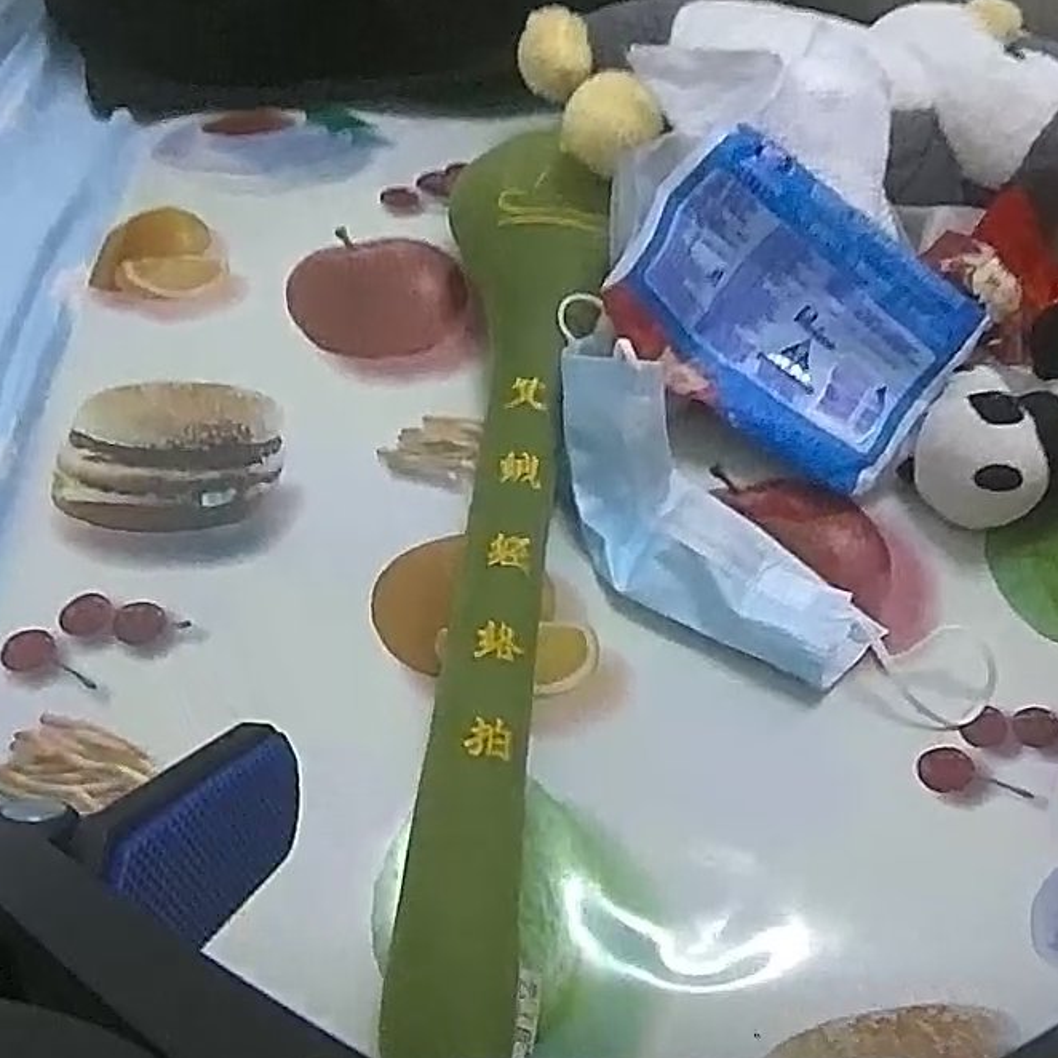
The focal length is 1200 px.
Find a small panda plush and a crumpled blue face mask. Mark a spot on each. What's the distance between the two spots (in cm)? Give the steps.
Small panda plush: pixel (1020, 441), depth ≈ 45.1 cm
Crumpled blue face mask: pixel (707, 561), depth ≈ 41.4 cm
Gap across the image ≈ 12.9 cm
Depth gap = 45.1 - 41.4 = 3.7 cm
Distance = √(gap across the image² + depth gap²) = √(12.9² + 3.7²) = 13.4 cm
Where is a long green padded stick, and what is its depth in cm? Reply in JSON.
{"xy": [489, 608], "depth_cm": 38.7}
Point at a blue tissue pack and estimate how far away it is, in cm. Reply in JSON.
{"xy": [793, 304], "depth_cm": 48.3}
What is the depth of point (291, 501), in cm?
44.0
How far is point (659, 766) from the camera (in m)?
0.385
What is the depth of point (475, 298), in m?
0.539
